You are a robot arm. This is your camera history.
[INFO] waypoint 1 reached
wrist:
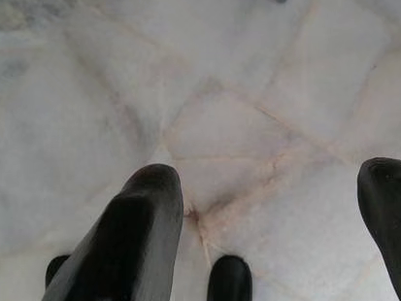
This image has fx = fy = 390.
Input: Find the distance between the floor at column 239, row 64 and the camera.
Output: about 27.7in
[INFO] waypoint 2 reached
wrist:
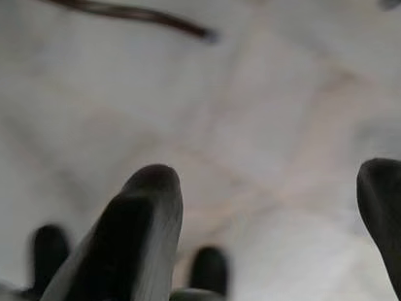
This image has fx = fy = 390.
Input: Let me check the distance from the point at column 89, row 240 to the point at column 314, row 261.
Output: about 24.6in
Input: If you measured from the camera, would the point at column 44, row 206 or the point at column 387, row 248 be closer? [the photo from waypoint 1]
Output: the point at column 387, row 248
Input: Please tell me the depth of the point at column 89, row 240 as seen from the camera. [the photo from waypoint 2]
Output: about 2.7in
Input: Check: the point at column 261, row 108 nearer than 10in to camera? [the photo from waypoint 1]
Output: no
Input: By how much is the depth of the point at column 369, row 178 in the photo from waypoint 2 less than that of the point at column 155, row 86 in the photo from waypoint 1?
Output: 24.8in
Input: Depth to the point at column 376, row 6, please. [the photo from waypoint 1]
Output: about 26.7in
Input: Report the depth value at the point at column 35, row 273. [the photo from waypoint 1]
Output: about 27.3in
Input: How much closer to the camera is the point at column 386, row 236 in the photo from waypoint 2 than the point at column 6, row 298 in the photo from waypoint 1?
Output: 24.0in
